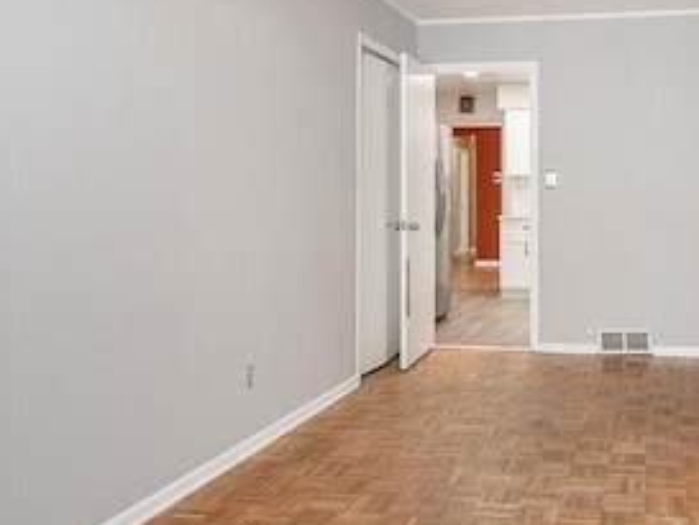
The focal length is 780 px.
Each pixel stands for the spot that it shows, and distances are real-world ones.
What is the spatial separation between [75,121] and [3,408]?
0.90m

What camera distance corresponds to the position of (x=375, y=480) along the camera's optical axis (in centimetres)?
342

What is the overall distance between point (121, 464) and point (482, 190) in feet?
35.0

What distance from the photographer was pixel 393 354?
5.75 metres

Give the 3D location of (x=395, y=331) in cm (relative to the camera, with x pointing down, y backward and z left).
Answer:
(49, -580, -37)

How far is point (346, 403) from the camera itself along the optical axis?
15.4 ft

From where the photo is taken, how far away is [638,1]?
5104 mm

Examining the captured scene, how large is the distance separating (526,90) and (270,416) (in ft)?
19.5

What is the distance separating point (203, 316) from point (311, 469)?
0.82 m

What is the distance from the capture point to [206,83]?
11.3 feet

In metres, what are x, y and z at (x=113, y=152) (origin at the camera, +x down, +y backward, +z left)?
(-0.39, -2.92, 0.78)

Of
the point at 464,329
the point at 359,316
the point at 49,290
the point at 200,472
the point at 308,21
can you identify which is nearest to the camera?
the point at 49,290

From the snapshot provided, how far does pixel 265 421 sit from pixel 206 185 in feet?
3.98

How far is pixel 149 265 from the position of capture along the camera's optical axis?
3133 mm

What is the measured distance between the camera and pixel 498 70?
5928 millimetres

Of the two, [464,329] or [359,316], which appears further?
[464,329]

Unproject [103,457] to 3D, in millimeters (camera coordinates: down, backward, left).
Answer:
(645, -2944, 788)

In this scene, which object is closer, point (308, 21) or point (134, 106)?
point (134, 106)

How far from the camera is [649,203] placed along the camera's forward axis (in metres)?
5.50

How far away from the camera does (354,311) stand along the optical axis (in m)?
4.98

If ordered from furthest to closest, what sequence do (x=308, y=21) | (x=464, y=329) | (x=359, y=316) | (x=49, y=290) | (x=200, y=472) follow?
(x=464, y=329), (x=359, y=316), (x=308, y=21), (x=200, y=472), (x=49, y=290)

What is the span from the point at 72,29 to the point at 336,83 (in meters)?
2.11

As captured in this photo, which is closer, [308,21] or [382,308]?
[308,21]
